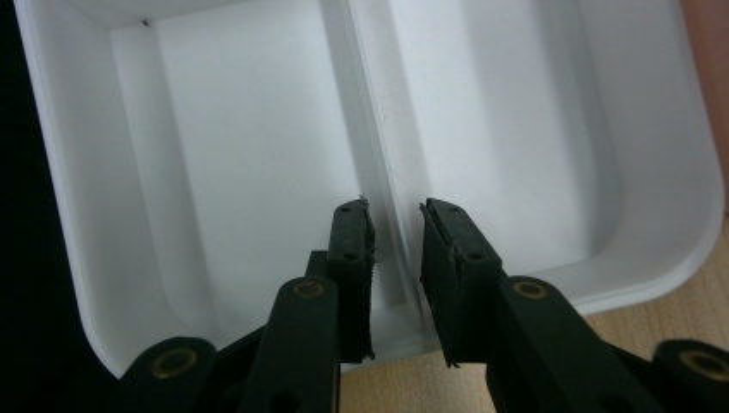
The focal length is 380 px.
Could you work out the distance between the tray at pixel <232, 155> and pixel <456, 100>, in inches? Return JSON.
=> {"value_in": 3.3}
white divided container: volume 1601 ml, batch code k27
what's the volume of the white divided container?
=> 1601 ml
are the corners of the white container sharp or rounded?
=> the corners are rounded.
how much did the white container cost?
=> i can't tell its price from the photo.
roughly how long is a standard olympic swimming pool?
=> 50 metres
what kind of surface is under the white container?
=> it looks like a light wood-grain surface.
